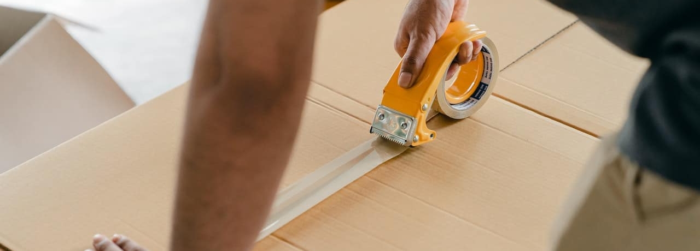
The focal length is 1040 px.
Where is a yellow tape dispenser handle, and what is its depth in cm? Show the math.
Location: (435, 89)
Opposite edges: (383, 136), (489, 41)
Span in the image = sqrt((489 - 383)^2 + (136 - 41)^2) = 142 px
Real span ≈ 16.5 cm
Depth = focal length * real span / span in the image = 1040 * 16.5 / 142 = 120.8 cm
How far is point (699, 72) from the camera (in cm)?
74.6
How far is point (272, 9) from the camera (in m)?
0.72
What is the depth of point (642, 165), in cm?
76.8
